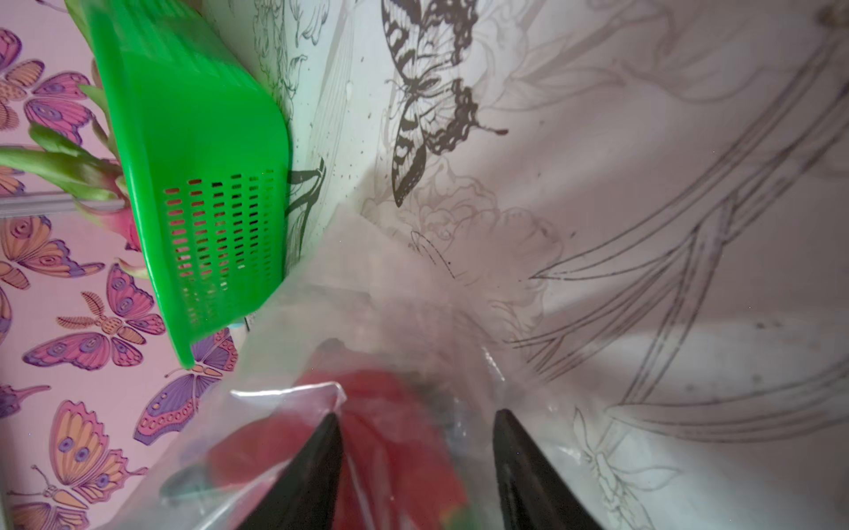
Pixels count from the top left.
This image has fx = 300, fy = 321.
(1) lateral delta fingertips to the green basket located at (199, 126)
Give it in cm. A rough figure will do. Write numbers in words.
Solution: left: thirteen centimetres
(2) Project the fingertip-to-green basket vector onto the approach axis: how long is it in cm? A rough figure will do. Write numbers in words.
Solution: thirteen centimetres
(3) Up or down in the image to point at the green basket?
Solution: up
